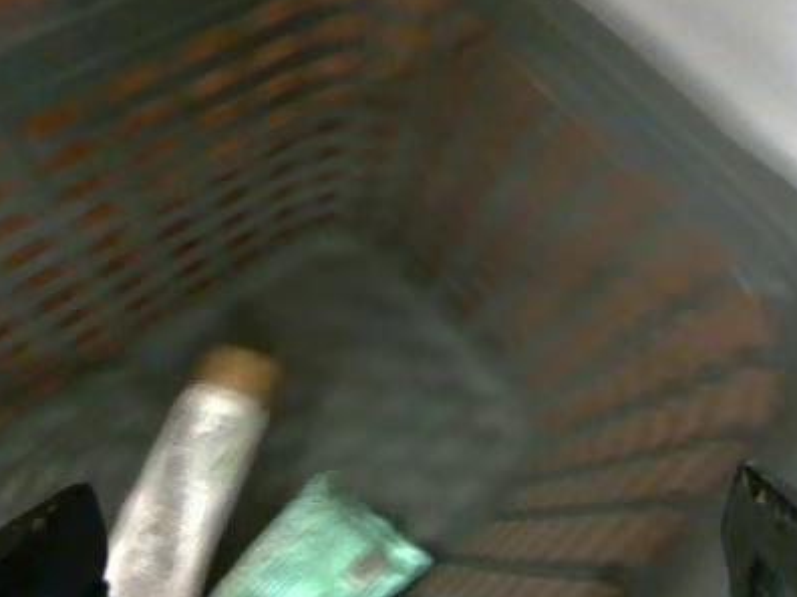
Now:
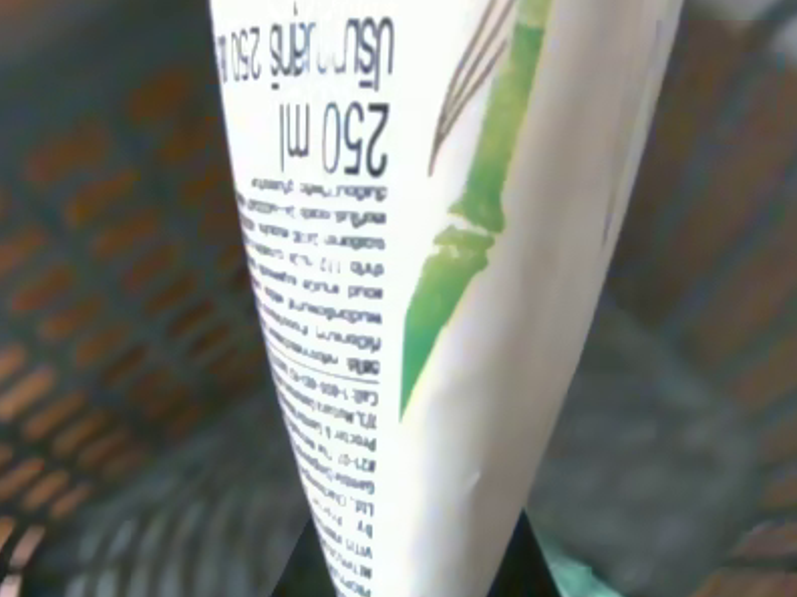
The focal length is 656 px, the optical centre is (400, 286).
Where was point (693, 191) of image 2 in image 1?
[489, 224]
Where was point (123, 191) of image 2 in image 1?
[6, 194]
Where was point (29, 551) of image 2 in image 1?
out of view
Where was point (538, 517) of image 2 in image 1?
[356, 478]
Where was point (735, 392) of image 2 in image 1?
[518, 382]
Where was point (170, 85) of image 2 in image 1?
[55, 111]
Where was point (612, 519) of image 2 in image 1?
[416, 480]
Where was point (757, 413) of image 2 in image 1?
[532, 398]
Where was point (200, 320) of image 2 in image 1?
[67, 302]
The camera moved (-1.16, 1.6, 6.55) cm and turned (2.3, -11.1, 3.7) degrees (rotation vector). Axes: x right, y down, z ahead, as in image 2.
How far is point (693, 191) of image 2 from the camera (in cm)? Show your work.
Same point in image 1: (489, 224)
Lens distortion: small
Without the rotation = (489, 224) rotated by (-2.3, 11.1, -3.7) degrees = (619, 238)
Disparity in x = 619 - 693 = -74 px
Pixels from centre = 619 - 400 = 219 px
Depth = (focal length × move right - pixels from centre × move ahead) / disparity = (656 × (-1.16) - 219 × 6.55) / (-74) = (-760.96 - 1434.45) / (-74) = -2195.41 / (-74) = 29.7 cm
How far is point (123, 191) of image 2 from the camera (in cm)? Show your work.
Same point in image 1: (6, 194)
Lens distortion: small
Without the rotation = (6, 194) rotated by (-2.3, 11.1, -3.7) degrees = (160, 247)
Disparity in y = 247 - 191 = 56 px
Pixels from centre = 247 - 286 = -39 px
Depth = (focal length × move down - pixels from centre × move ahead) / disparity = (656 × 1.6 - (-39) × 6.55) / 56 = (1049.6 - (-255.45)) / 56 = 1305.05 / 56 = 23.3 cm
